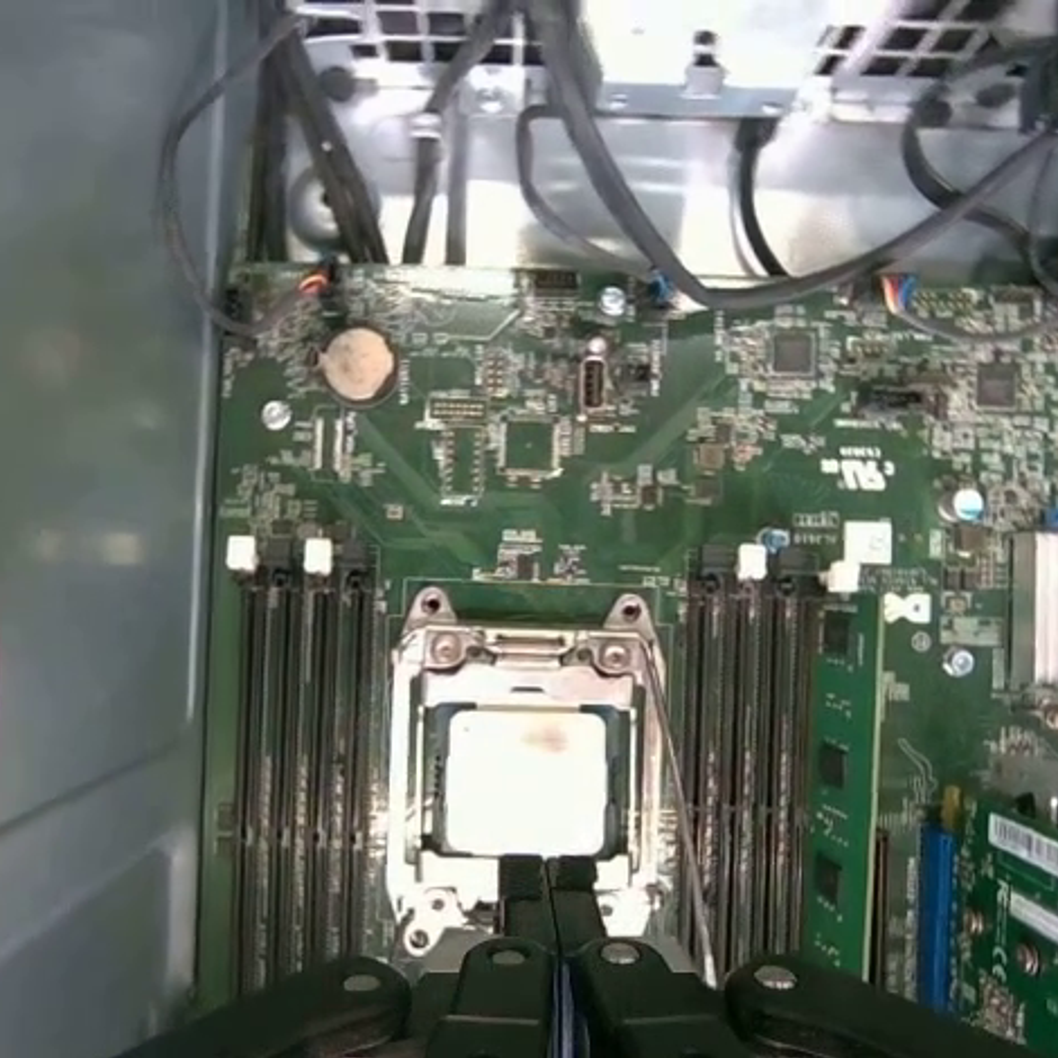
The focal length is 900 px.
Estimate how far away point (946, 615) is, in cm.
25.0
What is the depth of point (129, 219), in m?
0.20
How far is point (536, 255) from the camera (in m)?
0.27
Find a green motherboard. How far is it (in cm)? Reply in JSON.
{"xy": [829, 494], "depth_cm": 25.1}
